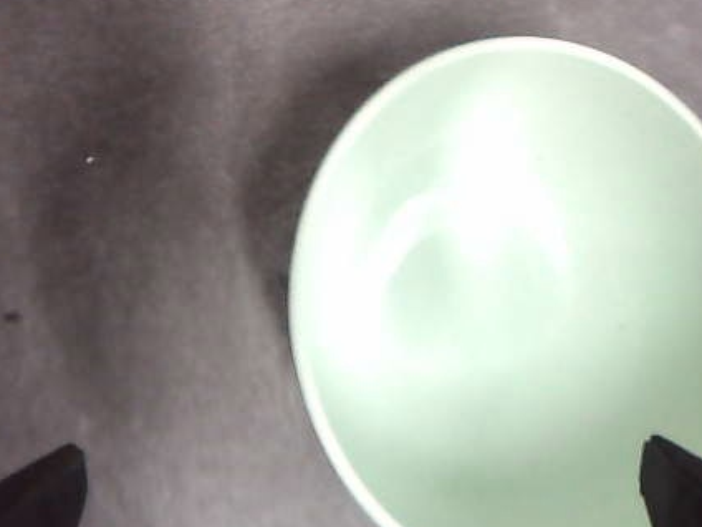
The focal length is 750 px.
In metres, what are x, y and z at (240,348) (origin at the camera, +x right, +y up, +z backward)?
(-0.032, -0.025, -0.219)

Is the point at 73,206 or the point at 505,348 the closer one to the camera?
the point at 73,206

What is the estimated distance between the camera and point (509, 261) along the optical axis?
0.776ft

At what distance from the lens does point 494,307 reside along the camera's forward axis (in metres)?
0.234

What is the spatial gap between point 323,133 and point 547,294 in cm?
8.7

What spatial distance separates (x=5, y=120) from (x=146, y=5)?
5.2cm

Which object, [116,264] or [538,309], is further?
[538,309]

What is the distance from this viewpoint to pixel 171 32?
22.4 cm

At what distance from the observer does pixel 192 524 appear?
0.687 ft

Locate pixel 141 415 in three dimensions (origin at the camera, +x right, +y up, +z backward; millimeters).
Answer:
(-58, -42, -209)

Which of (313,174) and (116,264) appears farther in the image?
(313,174)

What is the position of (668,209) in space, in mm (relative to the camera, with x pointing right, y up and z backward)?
(94, 16, -222)

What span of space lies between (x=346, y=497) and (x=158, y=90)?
5.20 inches

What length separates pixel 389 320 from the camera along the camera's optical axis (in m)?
0.222

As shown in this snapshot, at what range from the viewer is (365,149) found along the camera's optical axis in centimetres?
18.5

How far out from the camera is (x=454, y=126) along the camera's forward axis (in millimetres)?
209

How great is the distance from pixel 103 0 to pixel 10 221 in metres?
0.069

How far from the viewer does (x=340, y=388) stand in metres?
0.190

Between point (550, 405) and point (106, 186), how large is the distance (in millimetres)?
146

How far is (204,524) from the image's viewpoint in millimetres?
210

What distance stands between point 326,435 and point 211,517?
0.211 ft
